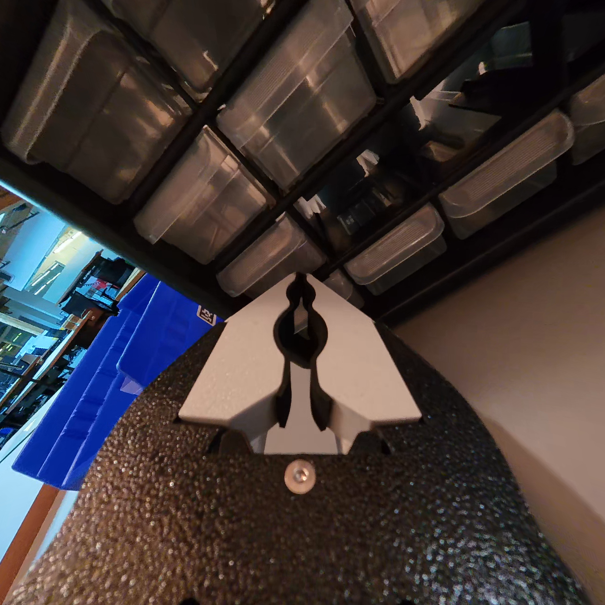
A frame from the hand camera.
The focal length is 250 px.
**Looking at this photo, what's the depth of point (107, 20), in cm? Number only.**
7.8

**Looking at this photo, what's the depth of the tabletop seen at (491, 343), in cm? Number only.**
13.2

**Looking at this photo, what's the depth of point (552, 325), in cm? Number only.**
11.9

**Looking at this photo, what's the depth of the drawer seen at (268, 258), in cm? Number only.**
13.1

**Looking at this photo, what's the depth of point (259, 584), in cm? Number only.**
3.8

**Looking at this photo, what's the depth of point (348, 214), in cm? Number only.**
15.4

